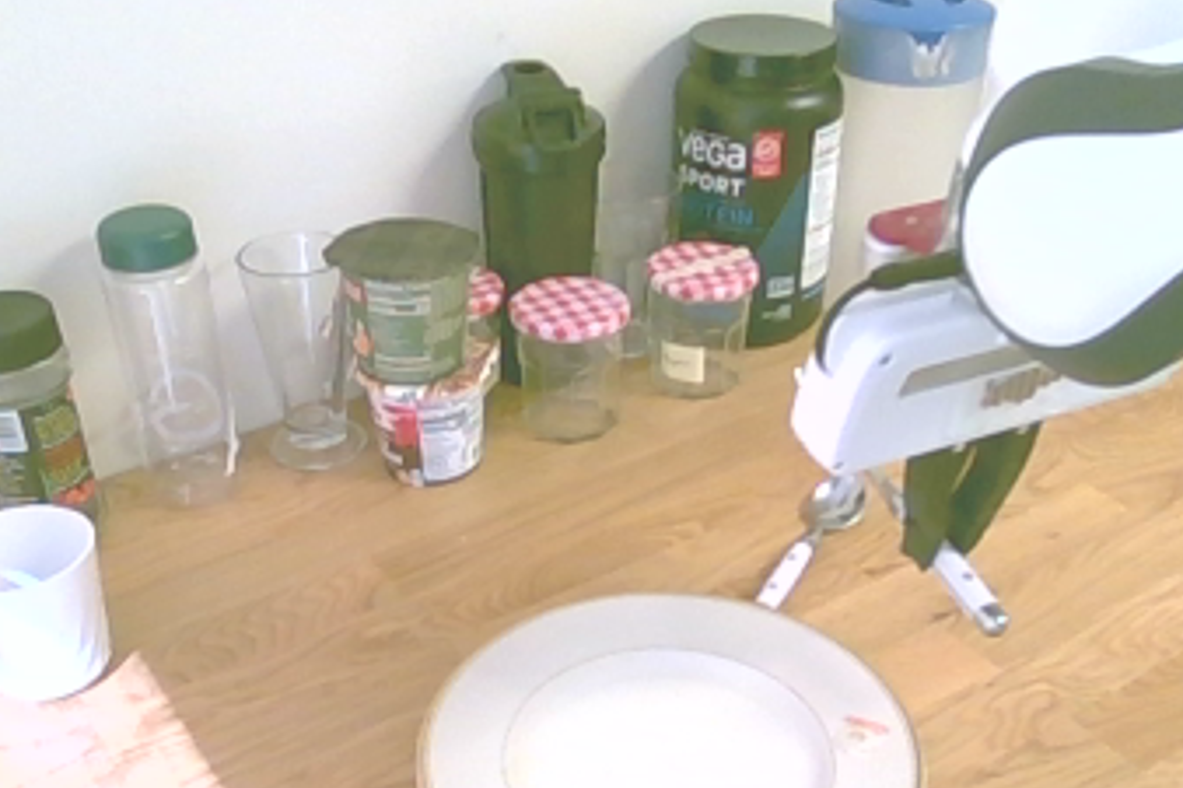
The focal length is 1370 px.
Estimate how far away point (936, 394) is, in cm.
59.3
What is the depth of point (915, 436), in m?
0.607
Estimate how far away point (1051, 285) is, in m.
0.422
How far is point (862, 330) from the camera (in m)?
0.564
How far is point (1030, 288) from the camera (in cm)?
43.0
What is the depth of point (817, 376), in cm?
59.0
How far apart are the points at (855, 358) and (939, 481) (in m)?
0.114
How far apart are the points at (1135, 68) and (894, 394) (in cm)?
20.1
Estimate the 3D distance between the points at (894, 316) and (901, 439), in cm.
6.4
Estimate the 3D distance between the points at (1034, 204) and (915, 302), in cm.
15.1
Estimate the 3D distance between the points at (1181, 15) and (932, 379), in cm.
17.0
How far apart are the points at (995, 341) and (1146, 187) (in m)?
0.195
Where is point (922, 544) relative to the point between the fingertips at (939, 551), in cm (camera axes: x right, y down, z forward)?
-1.2, -0.3, -1.3
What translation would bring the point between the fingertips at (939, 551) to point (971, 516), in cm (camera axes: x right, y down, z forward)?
1.0, -1.7, -2.2
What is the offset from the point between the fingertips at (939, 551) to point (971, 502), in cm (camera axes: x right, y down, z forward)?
0.9, -2.4, -2.5
